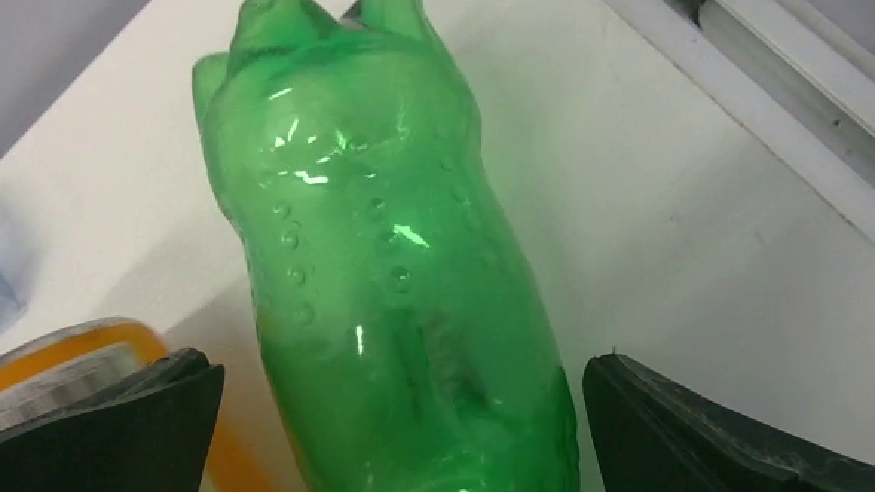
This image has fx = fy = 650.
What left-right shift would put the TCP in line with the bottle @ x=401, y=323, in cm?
right by 0.1 centimeters
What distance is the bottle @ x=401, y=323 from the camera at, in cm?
11.0 centimeters
